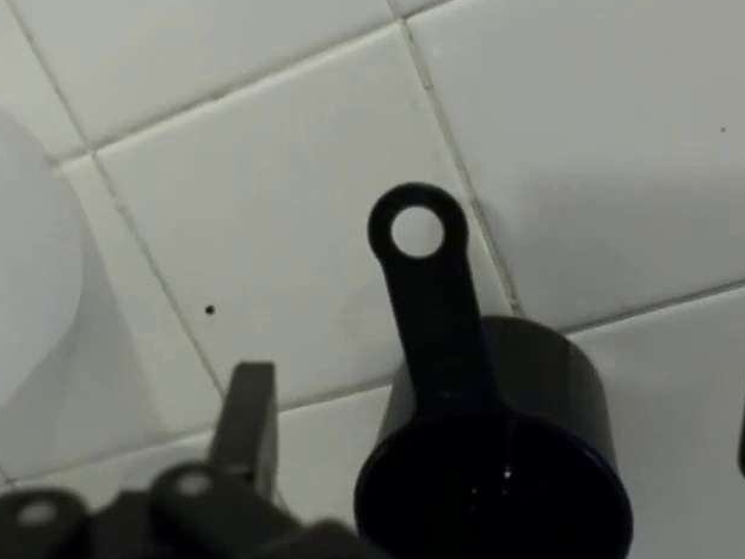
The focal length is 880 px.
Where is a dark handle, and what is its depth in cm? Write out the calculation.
Position in the image: (429, 281)
Edge pixels: (409, 184), (451, 415)
Span in the image = sqrt((451 - 409)^2 + (415 - 184)^2) = 235 px
Actual span: about 6.1 cm
Distance from the camera = focal length * actual span / span in the image = 880 * 6.1 / 235 = 22.8 cm
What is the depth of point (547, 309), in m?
0.282
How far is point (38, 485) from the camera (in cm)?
37.4
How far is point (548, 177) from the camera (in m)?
0.263
